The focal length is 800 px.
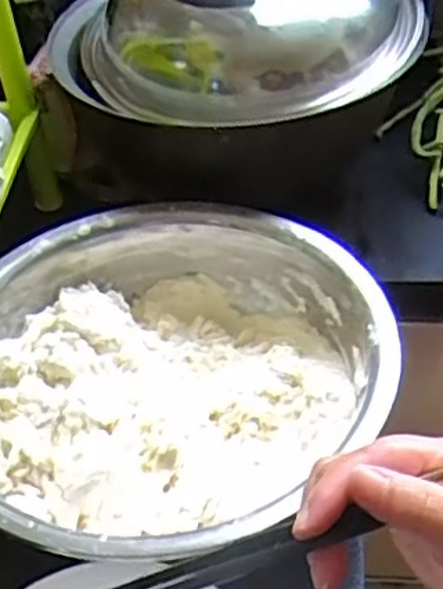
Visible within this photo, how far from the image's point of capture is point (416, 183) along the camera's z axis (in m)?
0.84

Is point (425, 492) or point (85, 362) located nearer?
point (425, 492)

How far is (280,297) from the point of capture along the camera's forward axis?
27.61 inches

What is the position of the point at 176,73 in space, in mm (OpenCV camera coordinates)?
(-41, -198, 762)

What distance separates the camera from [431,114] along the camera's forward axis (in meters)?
0.89

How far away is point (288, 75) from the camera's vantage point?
2.489 feet

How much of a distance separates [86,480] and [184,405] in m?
0.12

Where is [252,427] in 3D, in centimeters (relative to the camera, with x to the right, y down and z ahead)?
(2.5, 10.7, 62.9)

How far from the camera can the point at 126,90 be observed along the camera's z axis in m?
0.79

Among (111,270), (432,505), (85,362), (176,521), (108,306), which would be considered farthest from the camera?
(111,270)

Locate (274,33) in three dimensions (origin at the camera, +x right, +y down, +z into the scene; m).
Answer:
(0.047, -0.225, 0.739)

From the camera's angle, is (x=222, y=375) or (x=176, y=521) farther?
(x=222, y=375)

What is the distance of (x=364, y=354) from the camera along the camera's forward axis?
578mm

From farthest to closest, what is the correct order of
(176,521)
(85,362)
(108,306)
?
(108,306) → (85,362) → (176,521)

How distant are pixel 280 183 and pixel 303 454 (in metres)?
0.30

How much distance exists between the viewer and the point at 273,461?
60.8 centimetres

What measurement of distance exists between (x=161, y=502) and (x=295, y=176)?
14.54 inches

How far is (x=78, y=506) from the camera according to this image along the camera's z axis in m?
0.54

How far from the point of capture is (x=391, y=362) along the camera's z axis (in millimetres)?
536

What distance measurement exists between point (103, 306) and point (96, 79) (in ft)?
0.88

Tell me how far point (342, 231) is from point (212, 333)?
0.21m

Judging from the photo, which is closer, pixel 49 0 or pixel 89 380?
pixel 89 380

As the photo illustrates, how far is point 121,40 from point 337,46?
212 millimetres
